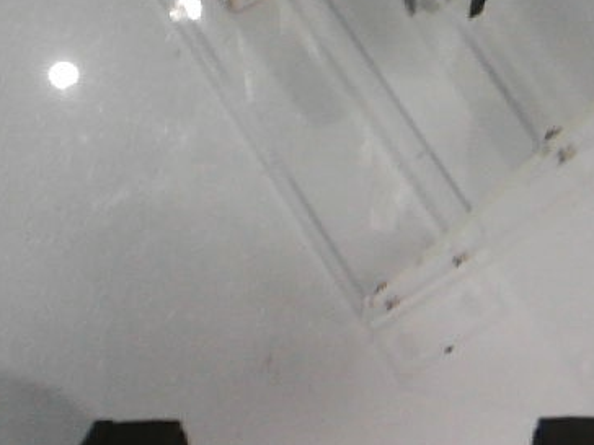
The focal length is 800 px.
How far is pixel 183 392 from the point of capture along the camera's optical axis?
0.309 meters

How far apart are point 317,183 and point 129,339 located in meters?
0.098

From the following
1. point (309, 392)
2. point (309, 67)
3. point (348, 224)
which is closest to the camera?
point (309, 392)

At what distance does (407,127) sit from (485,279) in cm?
7.3

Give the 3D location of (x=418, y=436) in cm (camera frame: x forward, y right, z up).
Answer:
(30.2, 4.6, -8.2)

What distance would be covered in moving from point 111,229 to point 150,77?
69 millimetres

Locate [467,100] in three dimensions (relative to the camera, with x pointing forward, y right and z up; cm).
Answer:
(34.6, 7.3, 5.3)

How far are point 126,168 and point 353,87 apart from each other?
10.2 cm

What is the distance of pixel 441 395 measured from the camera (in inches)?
12.05

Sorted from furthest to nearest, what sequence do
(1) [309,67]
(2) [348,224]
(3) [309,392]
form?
(1) [309,67] → (2) [348,224] → (3) [309,392]

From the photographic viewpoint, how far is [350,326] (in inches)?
12.42

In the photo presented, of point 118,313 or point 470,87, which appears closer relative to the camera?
point 118,313

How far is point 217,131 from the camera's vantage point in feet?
1.125

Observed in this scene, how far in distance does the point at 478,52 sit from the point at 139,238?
166 mm

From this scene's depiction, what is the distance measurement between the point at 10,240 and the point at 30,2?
0.108 metres

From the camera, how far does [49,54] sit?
355mm

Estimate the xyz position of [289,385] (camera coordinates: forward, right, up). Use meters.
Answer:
(0.309, -0.003, -0.063)

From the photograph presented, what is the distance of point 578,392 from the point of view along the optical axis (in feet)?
1.002

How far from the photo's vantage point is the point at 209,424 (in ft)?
1.000

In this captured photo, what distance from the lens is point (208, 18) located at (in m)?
0.359

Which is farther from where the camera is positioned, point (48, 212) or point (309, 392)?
point (48, 212)

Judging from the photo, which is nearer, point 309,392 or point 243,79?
point 309,392

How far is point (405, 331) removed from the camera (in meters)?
0.314
